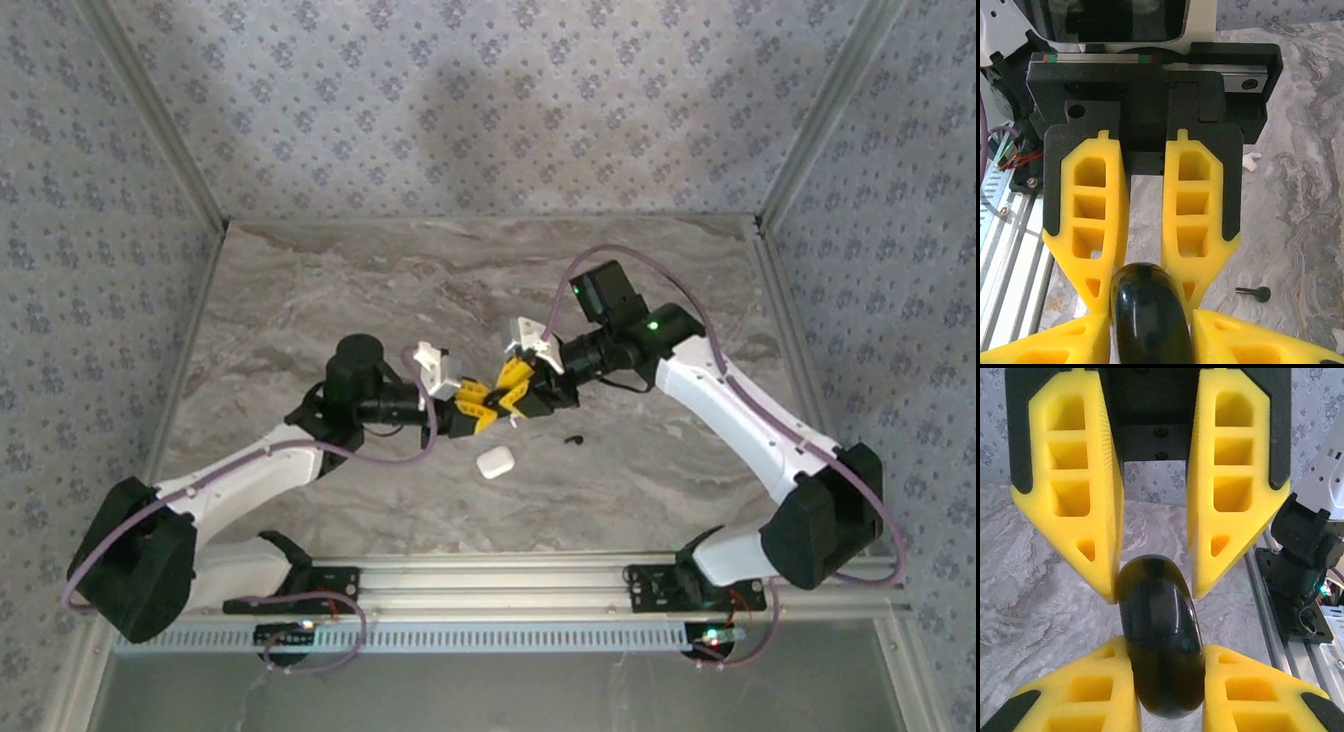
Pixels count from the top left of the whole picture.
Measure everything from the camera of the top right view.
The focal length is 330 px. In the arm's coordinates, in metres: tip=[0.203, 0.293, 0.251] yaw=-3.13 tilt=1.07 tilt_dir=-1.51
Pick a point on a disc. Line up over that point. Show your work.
Disc: pixel (1151, 338)
Where the gripper would land: (1150, 327)
Gap right in the picture ≈ 0.001 m
Gap up in the picture ≈ -0.006 m
Picture right, in the arm's axes = (cos(yaw), sin(yaw)) = (cos(-3.13), sin(-3.13)) = (-1.000, -0.012)
Picture up, in the arm's axes = (-sin(yaw), cos(yaw)) = (0.012, -1.000)
Move = gap right * picture right + gap up * picture up = 0.001 * (-1.000, -0.012) + (-0.006) * (0.012, -1.000) = (-0.001, 0.006) m
New position = tip + move = (0.203, 0.293) + (-0.001, 0.006) = (0.202, 0.299) m
Length of the move = sqrt((-0.001)^2 + 0.006^2) = 0.006 m
Lined up before the move (within 0.02 m)? 0.006 < 0.02, so yes
